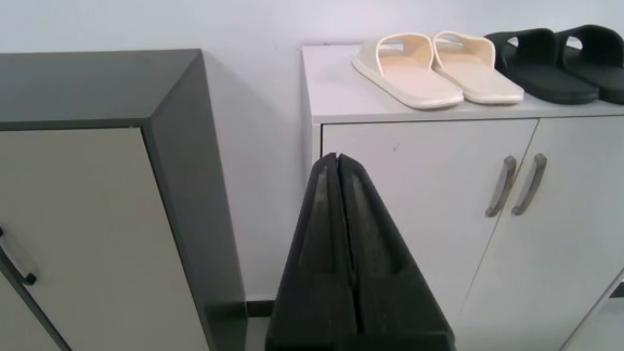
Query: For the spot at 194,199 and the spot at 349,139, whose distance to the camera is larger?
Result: spot at 194,199
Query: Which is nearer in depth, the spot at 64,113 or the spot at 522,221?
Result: spot at 64,113
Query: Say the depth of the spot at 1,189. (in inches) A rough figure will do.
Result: 18
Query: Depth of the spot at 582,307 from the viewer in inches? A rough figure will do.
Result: 28
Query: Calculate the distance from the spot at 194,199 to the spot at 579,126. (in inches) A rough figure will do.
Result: 22
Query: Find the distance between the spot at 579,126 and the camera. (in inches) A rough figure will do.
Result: 18
